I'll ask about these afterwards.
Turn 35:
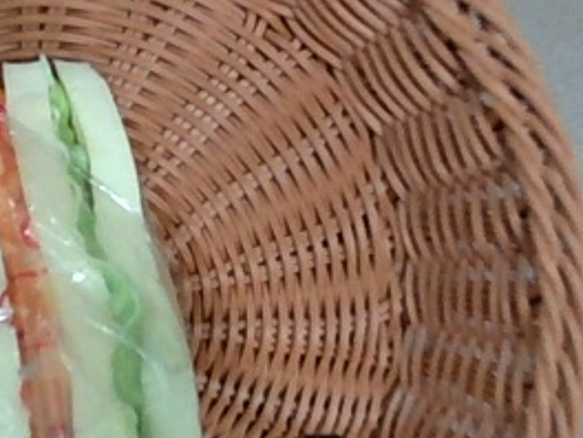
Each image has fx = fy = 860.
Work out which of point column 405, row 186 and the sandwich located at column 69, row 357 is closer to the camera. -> The sandwich located at column 69, row 357
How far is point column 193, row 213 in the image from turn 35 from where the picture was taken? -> 0.255 meters
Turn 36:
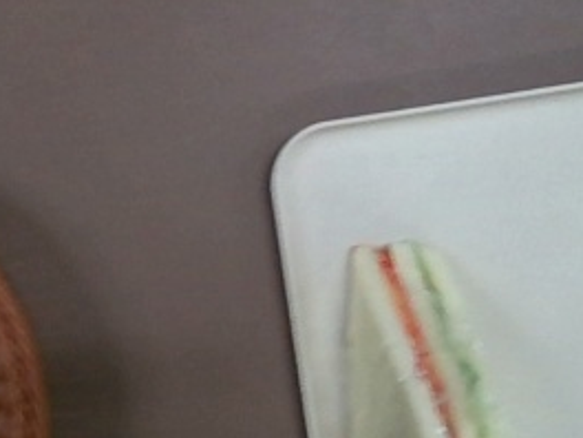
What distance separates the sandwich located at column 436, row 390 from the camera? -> 0.463 meters
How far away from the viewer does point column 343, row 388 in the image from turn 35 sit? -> 0.272 meters
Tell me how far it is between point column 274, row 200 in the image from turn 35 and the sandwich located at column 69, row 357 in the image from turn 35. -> 0.105 meters
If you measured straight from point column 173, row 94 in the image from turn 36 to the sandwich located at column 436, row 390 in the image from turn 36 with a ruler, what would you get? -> 0.210 meters
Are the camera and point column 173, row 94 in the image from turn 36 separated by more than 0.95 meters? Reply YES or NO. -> NO
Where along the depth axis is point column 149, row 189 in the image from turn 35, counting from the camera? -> 0.251 meters
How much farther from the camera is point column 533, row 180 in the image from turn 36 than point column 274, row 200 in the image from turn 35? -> 0.235 meters
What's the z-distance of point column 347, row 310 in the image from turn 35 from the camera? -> 0.267 meters
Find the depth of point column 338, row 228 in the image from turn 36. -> 0.485 meters
